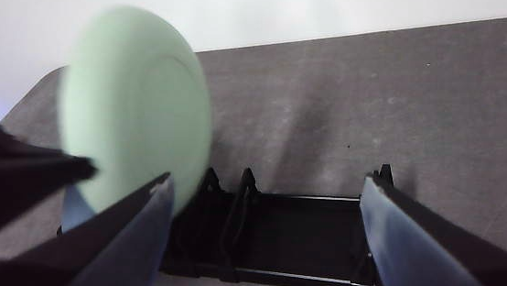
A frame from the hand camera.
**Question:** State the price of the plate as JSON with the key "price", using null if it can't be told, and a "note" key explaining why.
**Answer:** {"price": null, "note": "The price can't be told from the photo."}

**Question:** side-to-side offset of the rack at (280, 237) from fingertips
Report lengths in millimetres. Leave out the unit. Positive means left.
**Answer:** -15

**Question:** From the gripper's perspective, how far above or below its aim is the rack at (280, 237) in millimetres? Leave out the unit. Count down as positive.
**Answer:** 267

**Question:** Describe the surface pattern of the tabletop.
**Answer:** The tabletop is greyish brown with a faint, mottled, streaky texture.

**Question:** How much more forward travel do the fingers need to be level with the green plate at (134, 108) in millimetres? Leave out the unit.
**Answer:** 212

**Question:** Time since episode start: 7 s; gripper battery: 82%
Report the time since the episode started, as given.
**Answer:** 7 s

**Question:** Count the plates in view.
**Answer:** One plate

